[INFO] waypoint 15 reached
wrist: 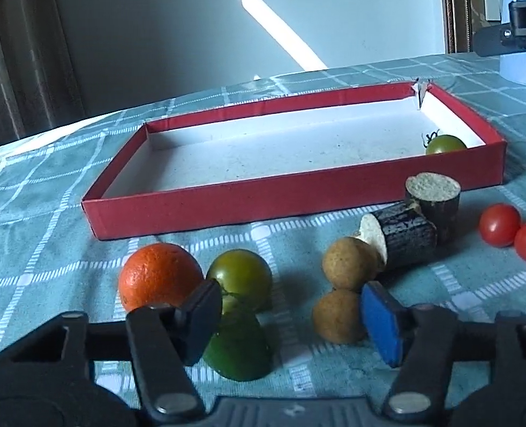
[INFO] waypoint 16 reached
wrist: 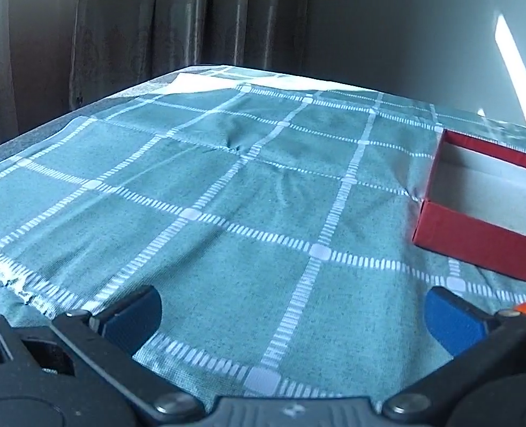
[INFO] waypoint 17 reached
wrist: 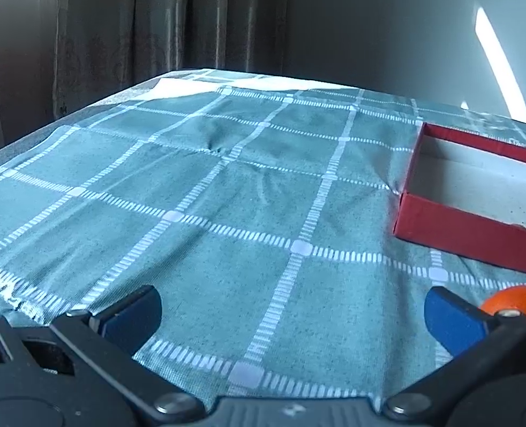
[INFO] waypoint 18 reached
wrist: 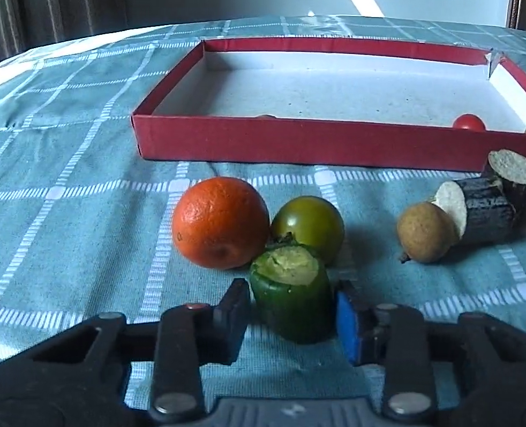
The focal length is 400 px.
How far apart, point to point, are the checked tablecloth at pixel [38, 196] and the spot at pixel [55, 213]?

2.9 cm

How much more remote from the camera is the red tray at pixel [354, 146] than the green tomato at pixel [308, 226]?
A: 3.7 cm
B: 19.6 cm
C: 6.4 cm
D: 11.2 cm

C

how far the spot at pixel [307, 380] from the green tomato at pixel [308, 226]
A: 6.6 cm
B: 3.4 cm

A

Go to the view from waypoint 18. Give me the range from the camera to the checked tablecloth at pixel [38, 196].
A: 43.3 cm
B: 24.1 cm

B

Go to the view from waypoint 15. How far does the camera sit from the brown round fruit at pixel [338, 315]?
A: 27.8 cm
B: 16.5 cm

B

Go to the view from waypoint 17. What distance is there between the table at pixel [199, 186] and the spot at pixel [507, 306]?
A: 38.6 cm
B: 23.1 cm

B

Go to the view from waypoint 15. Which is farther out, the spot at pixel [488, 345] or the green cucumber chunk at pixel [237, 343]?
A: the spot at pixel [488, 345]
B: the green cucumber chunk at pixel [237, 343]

B

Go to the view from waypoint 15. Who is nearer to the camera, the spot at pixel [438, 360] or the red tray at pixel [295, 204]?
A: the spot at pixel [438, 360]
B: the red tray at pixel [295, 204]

A

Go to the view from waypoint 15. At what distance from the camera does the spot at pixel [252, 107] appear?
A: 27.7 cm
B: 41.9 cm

B

